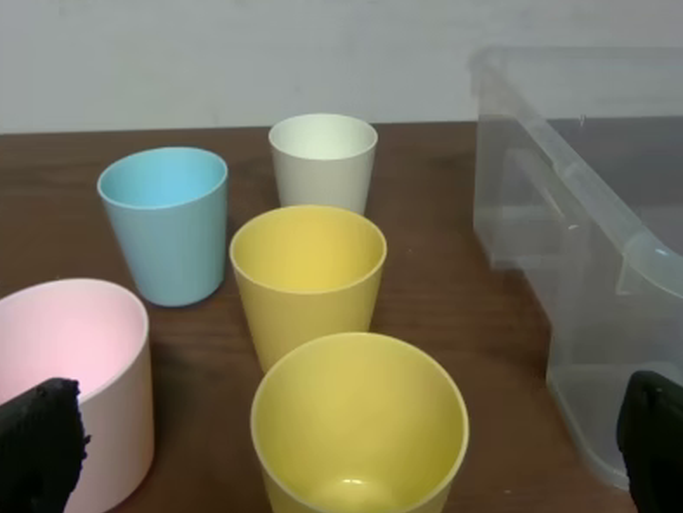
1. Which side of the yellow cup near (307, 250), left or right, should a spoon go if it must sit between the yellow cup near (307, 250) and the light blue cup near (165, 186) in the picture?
left
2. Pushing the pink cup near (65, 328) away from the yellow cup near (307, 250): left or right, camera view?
left
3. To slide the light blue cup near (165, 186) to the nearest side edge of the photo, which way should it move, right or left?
left
